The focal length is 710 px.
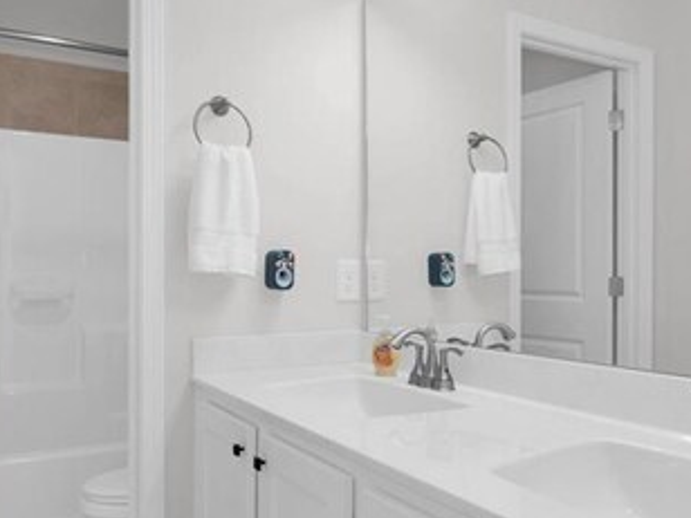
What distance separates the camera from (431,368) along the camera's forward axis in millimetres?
1775

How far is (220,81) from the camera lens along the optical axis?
1986 mm

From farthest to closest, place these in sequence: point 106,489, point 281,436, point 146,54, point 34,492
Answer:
point 34,492, point 106,489, point 146,54, point 281,436

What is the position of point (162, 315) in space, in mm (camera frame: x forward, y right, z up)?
(1887, -478, -148)

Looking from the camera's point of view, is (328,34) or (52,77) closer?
(328,34)

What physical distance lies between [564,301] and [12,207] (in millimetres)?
2359

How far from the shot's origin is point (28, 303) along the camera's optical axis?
9.85ft

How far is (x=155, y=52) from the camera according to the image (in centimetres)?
188

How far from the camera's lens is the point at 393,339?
1.80 meters

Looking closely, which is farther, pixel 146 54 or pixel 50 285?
pixel 50 285

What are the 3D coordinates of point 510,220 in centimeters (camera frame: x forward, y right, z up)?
(172, 41, 9)

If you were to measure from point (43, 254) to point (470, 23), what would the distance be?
6.83 ft

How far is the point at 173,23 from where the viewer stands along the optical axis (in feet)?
6.32

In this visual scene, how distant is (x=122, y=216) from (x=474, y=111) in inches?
75.9

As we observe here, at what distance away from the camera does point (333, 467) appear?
48.6 inches

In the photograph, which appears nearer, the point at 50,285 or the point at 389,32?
the point at 389,32

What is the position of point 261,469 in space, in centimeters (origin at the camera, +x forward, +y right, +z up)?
(149, -17, -44)

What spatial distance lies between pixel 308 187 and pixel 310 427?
3.16 feet

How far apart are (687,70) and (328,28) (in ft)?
3.82

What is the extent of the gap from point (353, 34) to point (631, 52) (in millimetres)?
1025

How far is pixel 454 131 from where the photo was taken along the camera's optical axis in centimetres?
189

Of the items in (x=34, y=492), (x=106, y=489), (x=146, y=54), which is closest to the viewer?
(x=146, y=54)

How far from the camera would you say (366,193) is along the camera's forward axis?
2186mm
